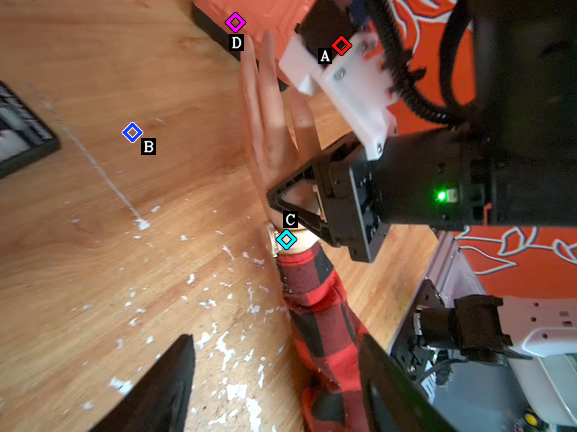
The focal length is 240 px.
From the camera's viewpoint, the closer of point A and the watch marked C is point A.
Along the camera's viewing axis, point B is 27.3 cm out.
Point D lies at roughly 35.1 cm from the camera.
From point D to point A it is 29.2 cm.
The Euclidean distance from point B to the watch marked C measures 21.7 cm.
